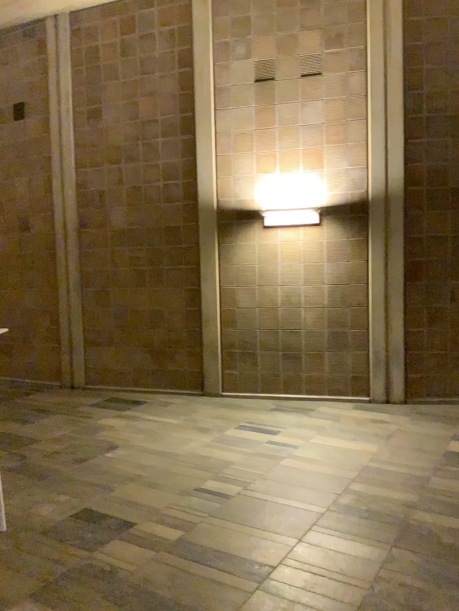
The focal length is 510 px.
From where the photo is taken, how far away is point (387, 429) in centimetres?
451

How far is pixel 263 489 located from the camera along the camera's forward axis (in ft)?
11.2

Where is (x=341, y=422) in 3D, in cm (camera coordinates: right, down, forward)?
(106, 116, 476)

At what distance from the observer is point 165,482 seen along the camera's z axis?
3.55 metres

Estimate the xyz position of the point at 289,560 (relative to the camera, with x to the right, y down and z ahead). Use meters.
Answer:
(0.30, 1.32, 2.55)

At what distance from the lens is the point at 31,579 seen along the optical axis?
2447mm

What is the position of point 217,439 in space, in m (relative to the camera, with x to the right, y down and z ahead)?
(-0.10, 1.23, 4.45)

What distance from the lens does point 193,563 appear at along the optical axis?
256cm

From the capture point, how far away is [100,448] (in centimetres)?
422

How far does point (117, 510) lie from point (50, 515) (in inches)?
15.7

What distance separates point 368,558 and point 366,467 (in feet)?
3.95

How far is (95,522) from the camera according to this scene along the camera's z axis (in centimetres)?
300

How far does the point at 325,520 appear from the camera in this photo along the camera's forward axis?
9.71 feet

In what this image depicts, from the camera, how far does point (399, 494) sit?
3283 mm
